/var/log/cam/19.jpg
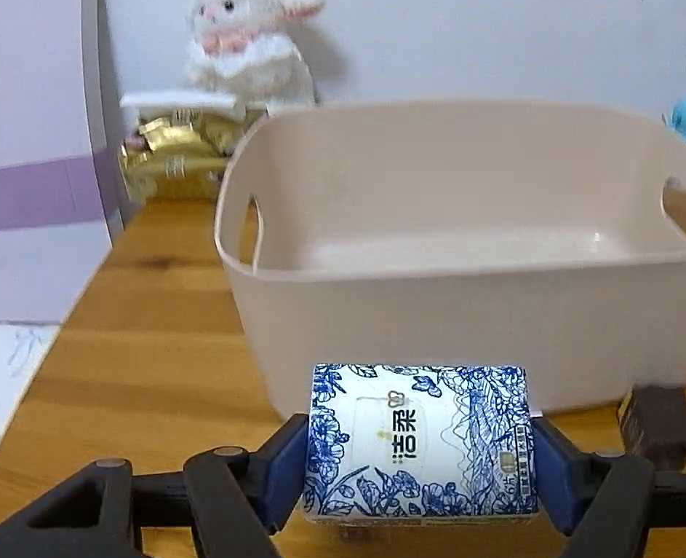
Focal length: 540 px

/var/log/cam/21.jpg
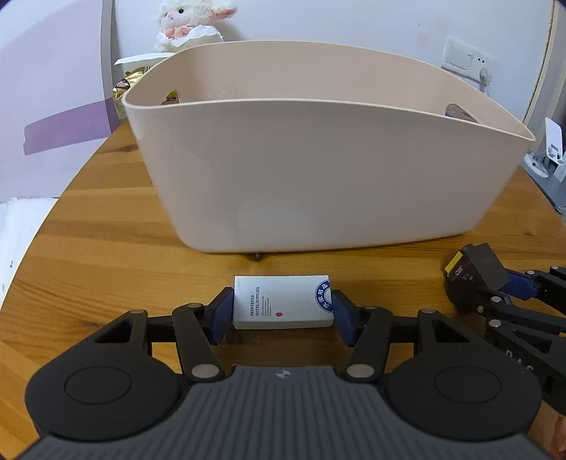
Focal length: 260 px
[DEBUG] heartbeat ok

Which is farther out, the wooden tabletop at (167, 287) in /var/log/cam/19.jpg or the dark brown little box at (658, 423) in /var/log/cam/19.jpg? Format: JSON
{"estimate": "wooden tabletop"}

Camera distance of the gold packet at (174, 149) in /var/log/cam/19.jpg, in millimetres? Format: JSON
{"estimate_mm": 505}

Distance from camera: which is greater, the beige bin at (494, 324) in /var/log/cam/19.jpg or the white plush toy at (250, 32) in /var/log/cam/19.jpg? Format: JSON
{"estimate": "white plush toy"}

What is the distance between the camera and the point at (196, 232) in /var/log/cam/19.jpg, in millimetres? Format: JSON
{"estimate_mm": 475}

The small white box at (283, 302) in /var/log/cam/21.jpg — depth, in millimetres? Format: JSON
{"estimate_mm": 142}

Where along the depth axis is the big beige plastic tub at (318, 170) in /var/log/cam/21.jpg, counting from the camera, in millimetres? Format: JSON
{"estimate_mm": 124}

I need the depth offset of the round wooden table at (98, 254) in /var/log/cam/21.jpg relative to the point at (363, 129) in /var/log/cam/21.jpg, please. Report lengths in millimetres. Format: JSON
{"estimate_mm": 78}

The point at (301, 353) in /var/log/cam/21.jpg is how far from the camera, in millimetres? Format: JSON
{"estimate_mm": 145}

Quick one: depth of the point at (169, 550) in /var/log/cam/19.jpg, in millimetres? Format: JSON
{"estimate_mm": 239}

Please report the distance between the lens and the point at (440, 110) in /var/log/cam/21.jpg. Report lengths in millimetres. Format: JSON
{"estimate_mm": 249}

